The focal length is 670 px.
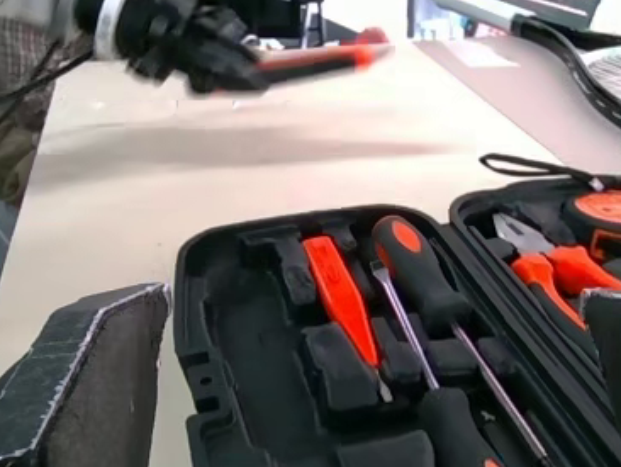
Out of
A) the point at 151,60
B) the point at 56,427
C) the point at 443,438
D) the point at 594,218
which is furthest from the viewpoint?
the point at 151,60

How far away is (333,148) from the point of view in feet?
1.716

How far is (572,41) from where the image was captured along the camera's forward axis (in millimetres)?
749

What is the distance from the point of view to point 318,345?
28.0 cm

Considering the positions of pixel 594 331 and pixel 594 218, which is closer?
pixel 594 331

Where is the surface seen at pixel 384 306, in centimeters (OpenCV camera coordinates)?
(3.5, 3.5, 31.5)

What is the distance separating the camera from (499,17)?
82.1cm

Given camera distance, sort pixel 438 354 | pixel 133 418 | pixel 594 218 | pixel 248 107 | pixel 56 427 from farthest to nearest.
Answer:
1. pixel 248 107
2. pixel 594 218
3. pixel 438 354
4. pixel 133 418
5. pixel 56 427

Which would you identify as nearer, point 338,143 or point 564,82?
point 338,143

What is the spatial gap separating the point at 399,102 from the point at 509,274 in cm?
33.6

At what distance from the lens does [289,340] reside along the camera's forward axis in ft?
1.010

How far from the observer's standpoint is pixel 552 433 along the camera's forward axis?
24.3 centimetres

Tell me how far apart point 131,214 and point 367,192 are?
15.5cm

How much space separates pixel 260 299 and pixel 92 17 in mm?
250

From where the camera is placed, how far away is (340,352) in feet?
0.905

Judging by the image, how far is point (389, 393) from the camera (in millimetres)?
262

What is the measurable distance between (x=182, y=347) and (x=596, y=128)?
43.6 cm

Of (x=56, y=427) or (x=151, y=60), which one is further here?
(x=151, y=60)

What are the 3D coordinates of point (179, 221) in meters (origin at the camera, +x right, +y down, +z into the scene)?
(-0.081, -0.007, 0.423)

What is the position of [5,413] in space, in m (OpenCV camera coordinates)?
(-0.028, 0.017, 0.062)

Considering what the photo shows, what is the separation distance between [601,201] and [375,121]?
0.240 metres

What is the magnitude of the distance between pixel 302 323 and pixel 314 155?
8.59 inches

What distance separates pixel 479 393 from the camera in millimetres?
267
